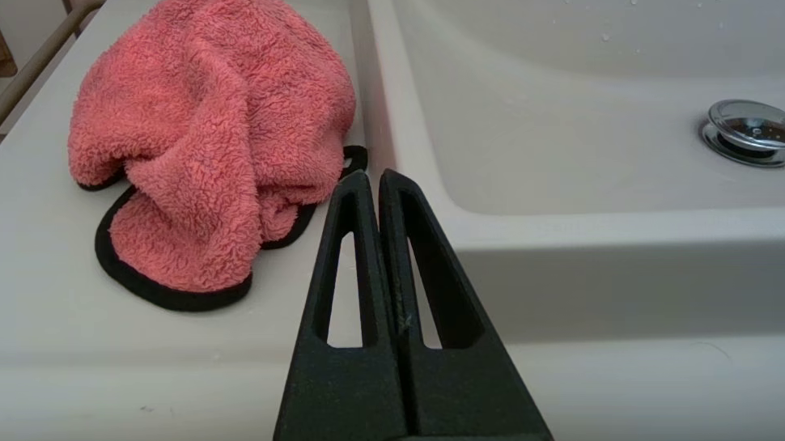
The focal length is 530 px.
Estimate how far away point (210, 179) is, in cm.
21.0
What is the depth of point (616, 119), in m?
0.430
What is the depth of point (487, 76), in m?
0.459
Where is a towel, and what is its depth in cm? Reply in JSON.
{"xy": [210, 124], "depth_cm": 21.2}
